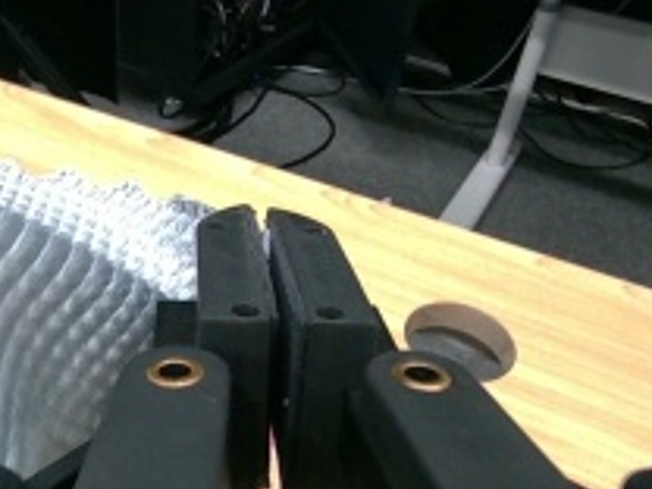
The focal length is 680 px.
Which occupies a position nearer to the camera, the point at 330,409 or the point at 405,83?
the point at 330,409

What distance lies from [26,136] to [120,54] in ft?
3.775

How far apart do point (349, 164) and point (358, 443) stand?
1544mm

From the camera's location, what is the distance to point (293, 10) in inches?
73.41

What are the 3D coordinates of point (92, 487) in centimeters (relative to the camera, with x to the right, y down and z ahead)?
(-1.9, 2.0, 5.3)

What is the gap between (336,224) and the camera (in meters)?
0.387

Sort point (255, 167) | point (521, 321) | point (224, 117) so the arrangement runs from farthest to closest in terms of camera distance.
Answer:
point (224, 117) > point (255, 167) > point (521, 321)

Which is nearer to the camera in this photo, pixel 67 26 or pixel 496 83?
pixel 67 26

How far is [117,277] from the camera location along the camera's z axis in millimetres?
99

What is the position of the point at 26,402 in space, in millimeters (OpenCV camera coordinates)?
(-44, 23, 94)

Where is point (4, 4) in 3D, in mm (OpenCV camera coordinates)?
(-662, -499, 1316)

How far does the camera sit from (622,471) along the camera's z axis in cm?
28.6

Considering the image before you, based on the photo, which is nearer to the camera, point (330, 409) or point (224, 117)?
point (330, 409)

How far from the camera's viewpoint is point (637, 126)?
184.0cm

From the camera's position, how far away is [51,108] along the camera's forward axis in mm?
449

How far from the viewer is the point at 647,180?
5.530 feet

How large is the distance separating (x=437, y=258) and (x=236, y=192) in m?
0.119

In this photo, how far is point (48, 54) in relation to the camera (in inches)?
58.23

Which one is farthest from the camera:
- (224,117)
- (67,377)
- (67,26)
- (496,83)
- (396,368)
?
(496,83)

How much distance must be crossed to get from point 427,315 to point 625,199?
4.630ft

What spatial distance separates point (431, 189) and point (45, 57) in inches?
34.90

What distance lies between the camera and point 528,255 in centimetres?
38.5
